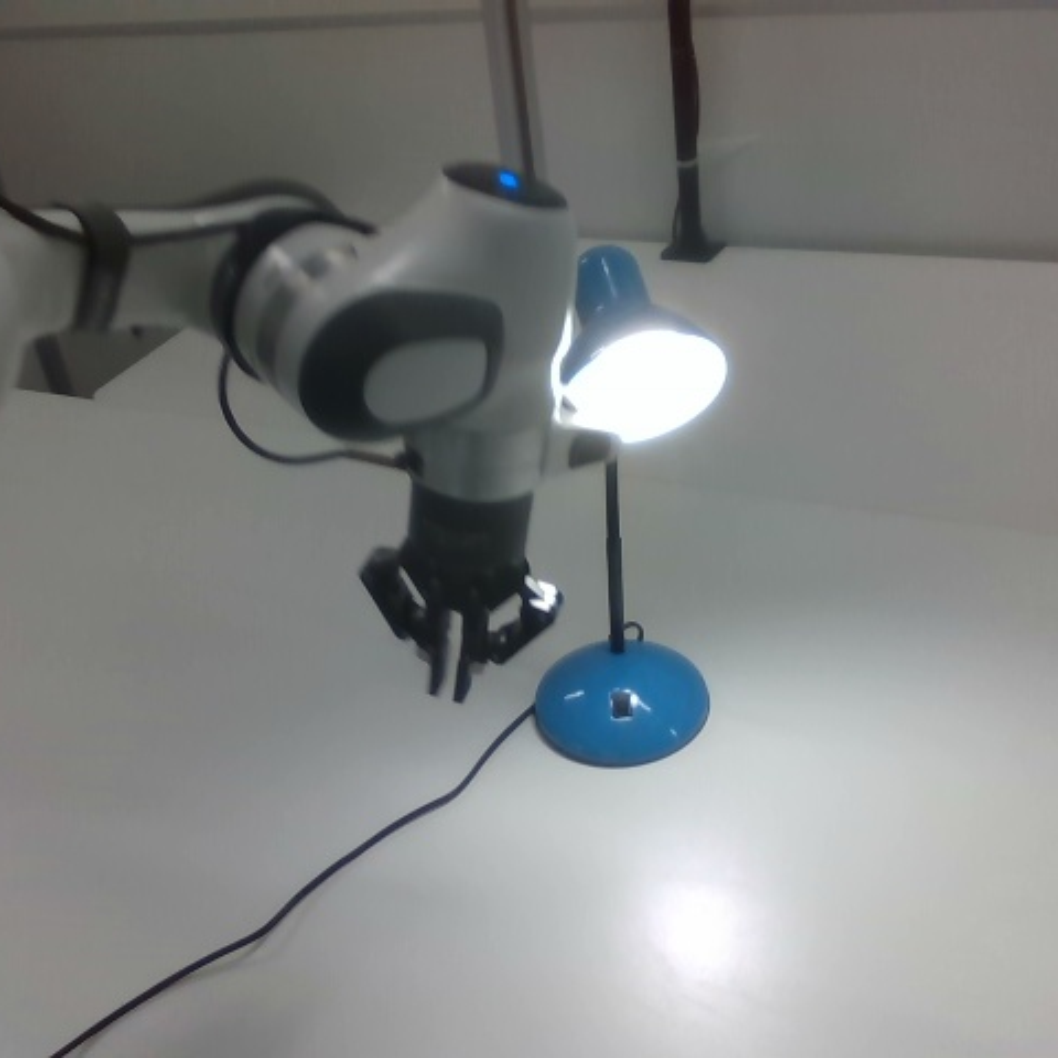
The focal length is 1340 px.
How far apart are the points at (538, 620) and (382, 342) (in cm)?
25.3
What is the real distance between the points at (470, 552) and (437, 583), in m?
0.049
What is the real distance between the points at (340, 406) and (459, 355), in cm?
6.5
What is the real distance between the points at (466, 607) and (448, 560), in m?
0.052
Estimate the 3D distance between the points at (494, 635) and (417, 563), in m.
0.077
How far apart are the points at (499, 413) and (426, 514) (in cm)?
8.9
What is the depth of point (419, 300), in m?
0.655
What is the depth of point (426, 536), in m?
0.796
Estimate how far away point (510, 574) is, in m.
0.822
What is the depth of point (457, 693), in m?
0.886
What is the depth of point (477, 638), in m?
0.848
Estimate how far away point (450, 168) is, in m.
0.695
